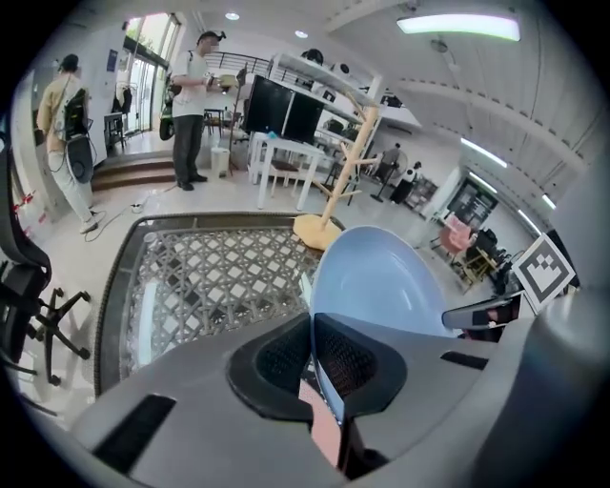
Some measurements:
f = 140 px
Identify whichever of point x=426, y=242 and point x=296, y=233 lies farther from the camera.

point x=426, y=242

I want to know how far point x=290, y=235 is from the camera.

~0.39m

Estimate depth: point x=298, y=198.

~2.02m

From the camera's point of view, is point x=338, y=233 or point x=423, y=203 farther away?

point x=423, y=203

